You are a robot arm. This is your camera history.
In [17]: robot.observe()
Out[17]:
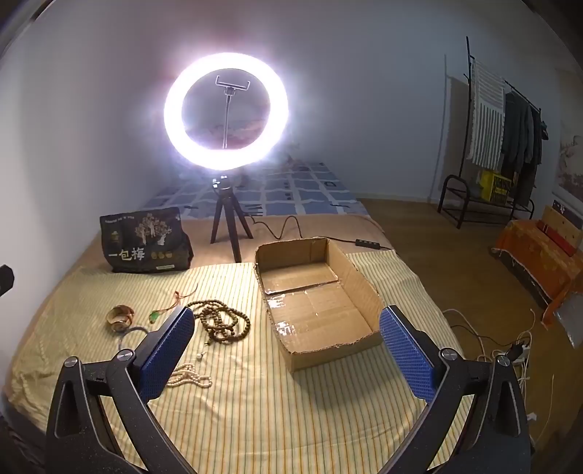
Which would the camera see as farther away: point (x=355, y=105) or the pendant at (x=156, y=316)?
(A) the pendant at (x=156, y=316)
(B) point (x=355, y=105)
(B) point (x=355, y=105)
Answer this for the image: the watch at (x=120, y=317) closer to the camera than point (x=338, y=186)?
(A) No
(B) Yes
(B) Yes
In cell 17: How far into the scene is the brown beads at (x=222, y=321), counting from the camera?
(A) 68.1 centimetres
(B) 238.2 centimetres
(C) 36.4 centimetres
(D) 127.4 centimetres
(C) 36.4 centimetres
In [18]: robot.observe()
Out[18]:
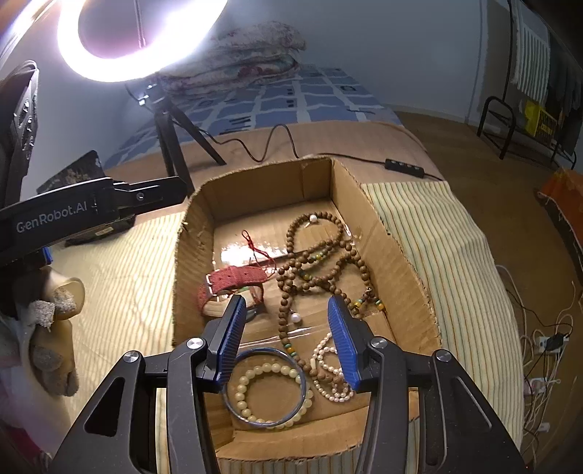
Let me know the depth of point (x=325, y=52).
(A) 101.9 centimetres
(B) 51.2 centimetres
(A) 101.9 centimetres
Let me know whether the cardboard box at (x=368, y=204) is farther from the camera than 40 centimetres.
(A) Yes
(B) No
(B) No
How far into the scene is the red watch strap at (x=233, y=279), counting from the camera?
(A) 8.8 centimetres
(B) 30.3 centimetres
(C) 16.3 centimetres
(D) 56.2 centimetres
(C) 16.3 centimetres
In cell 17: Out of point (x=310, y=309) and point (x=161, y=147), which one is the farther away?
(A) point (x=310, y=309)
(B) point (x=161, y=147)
(B) point (x=161, y=147)
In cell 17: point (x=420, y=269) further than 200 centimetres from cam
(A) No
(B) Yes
(A) No
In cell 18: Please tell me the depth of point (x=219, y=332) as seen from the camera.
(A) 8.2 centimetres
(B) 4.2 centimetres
(A) 8.2 centimetres
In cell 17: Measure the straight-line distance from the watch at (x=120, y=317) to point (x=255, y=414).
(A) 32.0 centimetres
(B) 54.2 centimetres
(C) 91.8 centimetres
(A) 32.0 centimetres
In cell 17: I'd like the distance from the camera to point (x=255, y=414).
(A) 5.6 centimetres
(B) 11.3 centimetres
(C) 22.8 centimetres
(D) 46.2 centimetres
(C) 22.8 centimetres
